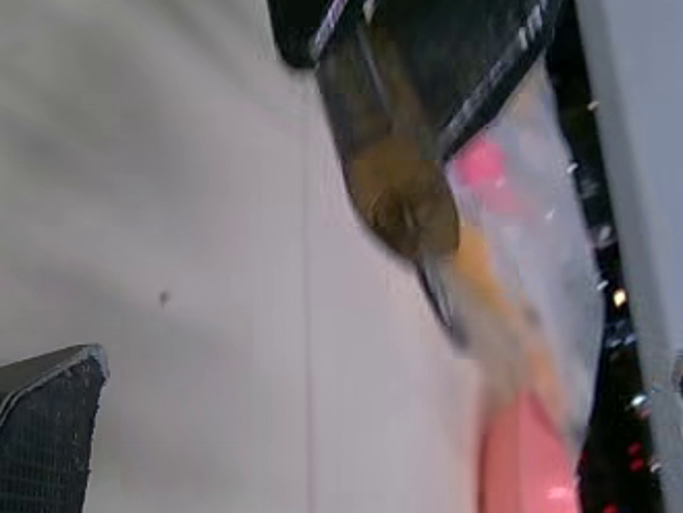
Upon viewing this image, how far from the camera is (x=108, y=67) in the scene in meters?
0.203

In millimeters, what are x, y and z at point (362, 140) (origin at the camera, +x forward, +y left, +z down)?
(106, -2, -15)

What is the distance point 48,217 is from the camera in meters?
0.167

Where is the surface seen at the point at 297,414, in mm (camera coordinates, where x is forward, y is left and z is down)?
(254, 14, 49)

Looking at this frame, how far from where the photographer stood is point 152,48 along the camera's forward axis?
223 millimetres

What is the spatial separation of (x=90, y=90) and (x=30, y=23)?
2.1 cm

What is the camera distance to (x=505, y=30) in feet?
0.368

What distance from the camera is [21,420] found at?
7.1 cm

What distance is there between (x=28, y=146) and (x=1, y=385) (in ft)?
0.333

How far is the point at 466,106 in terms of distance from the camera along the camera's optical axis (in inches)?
4.26

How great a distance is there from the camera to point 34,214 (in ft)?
0.534

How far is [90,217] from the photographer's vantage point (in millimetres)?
180

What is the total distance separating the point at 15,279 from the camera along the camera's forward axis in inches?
6.00

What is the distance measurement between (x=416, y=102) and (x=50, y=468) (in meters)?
0.063

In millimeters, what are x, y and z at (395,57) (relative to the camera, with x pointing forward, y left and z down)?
(111, -7, -26)
